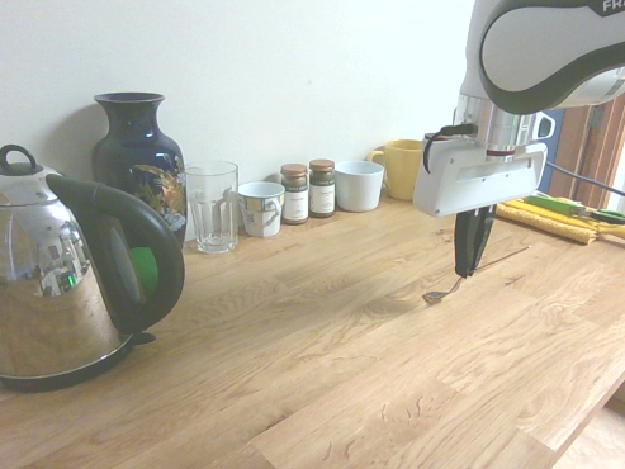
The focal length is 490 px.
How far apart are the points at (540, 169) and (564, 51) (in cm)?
27.0
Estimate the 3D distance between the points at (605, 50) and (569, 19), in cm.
3.6
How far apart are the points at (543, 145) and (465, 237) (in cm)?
14.6
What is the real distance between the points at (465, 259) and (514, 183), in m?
0.11
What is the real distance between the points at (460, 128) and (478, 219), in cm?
12.4
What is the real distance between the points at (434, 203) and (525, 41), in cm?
19.2
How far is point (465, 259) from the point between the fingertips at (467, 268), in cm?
2.3
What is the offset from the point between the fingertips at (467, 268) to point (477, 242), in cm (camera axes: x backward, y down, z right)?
2.6, -3.3, 0.7
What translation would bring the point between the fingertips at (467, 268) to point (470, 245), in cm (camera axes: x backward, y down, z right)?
3.3, -3.0, -0.2
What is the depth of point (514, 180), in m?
0.61
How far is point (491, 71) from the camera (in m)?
0.42
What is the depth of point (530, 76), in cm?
39.4
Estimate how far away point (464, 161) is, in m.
0.54
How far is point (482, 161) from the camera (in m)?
0.56
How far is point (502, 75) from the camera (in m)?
0.41
